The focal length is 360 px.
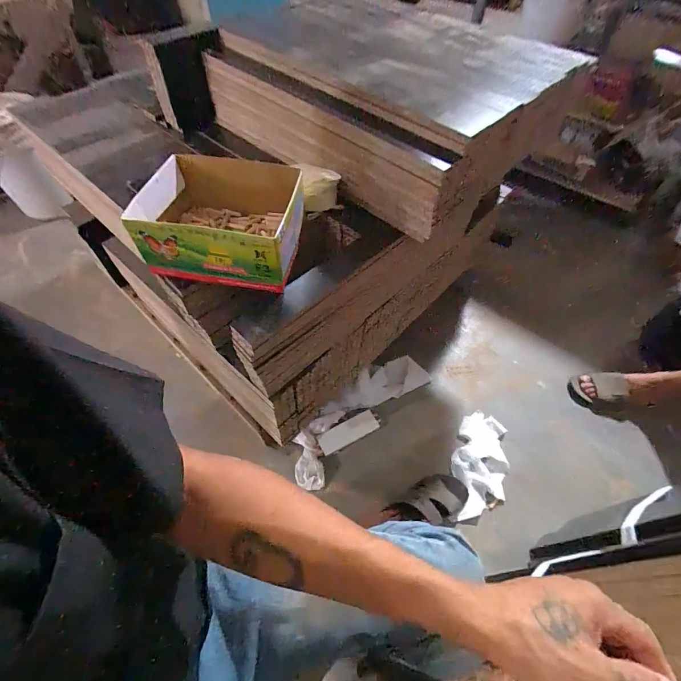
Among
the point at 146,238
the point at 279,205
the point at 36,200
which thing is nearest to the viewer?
the point at 146,238

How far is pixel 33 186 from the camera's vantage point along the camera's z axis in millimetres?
1295

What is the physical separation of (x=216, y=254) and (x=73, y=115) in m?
0.761

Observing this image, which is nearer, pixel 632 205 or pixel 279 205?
pixel 279 205

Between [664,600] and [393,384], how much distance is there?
2.610 feet

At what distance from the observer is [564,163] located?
1.298m

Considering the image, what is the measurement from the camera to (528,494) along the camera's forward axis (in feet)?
3.321

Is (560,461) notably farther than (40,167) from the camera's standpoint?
No

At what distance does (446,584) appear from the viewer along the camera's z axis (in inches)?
10.00

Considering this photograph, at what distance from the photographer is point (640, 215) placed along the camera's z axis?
1355 millimetres

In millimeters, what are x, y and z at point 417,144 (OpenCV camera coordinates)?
(131, -333, 615)

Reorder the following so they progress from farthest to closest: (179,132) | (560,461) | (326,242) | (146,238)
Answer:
1. (560,461)
2. (179,132)
3. (326,242)
4. (146,238)

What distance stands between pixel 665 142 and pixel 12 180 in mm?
2258

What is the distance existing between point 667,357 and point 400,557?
115.6 cm

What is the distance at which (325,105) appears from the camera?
670mm

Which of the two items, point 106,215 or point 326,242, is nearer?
point 326,242

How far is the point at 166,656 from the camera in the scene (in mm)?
314

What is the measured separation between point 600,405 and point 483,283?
54.8cm

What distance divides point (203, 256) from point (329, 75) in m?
0.417

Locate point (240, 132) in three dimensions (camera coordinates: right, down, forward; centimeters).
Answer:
(-24.1, -50.3, 87.3)

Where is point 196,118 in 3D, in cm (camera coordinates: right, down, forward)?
(-37.0, -56.9, 92.7)

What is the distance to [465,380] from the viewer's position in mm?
1194

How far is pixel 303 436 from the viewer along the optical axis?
1001 millimetres
